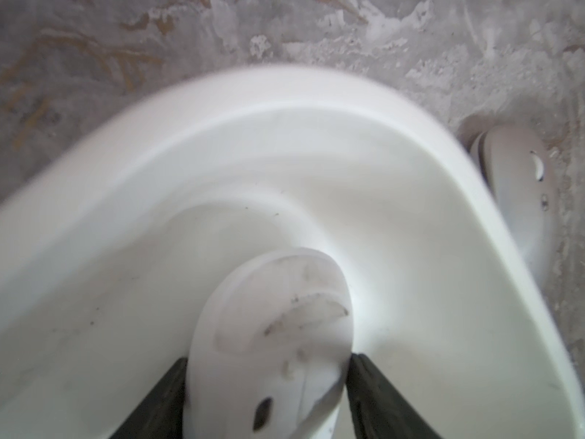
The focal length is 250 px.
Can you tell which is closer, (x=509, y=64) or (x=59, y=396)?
(x=59, y=396)

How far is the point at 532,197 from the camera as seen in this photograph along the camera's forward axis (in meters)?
0.140

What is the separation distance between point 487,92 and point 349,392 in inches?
6.80

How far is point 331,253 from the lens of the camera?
0.361ft

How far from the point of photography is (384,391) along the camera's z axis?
6.9cm

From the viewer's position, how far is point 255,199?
0.319 ft

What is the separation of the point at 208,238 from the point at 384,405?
7.2cm

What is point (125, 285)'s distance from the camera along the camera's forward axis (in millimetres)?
79

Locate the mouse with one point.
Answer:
(279, 303)

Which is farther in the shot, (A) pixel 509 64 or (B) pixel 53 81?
(A) pixel 509 64

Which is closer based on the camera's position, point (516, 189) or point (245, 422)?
point (245, 422)

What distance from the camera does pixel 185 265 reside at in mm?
88

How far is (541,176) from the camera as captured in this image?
0.477ft

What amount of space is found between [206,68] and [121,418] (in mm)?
123

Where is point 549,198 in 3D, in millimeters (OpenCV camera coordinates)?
(139, -10, 147)

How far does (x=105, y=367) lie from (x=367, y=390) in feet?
0.283

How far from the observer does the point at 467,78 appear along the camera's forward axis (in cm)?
14.9

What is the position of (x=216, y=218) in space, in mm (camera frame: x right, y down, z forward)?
(-29, 0, 92)
